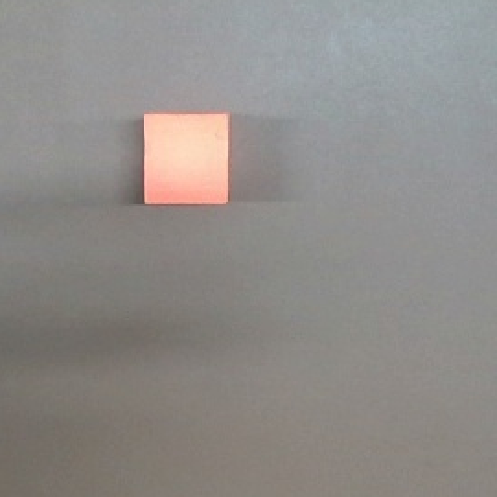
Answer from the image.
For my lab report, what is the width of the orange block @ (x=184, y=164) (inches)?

Approximately 2 inches.

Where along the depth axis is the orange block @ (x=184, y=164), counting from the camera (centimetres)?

Close to 50 centimetres.

